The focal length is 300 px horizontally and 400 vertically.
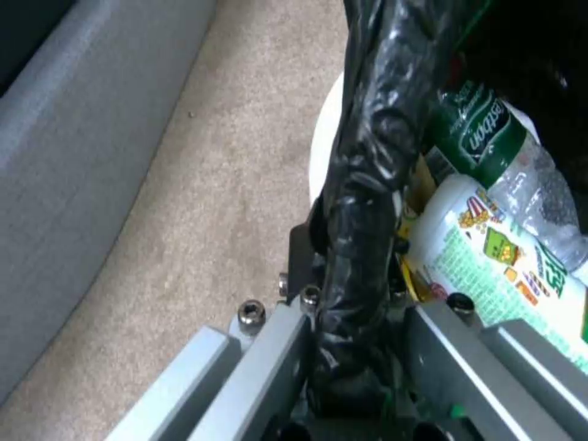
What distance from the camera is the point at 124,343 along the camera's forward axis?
39.8cm

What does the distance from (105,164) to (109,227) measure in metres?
0.07

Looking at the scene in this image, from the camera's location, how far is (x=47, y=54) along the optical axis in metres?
0.33

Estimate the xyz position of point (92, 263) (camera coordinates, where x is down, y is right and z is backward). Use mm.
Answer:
(43, -290, -428)

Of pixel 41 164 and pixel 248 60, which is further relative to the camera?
pixel 248 60

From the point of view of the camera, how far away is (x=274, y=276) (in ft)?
1.33

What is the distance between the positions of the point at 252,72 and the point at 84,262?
358mm

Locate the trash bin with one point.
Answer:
[361, 184]

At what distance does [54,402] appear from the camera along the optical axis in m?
0.38

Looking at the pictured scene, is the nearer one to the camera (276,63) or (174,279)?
(174,279)

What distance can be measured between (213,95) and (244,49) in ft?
0.32

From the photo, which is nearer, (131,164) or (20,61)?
(20,61)

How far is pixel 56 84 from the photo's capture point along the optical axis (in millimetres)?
330

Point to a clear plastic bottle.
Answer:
(490, 135)

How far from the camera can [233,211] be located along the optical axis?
0.45 metres

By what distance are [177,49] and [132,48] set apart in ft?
0.37

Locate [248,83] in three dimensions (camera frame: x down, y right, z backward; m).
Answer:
(-0.191, -0.081, -0.541)

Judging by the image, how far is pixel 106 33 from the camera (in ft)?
1.23

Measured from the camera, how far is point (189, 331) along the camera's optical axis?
0.40m
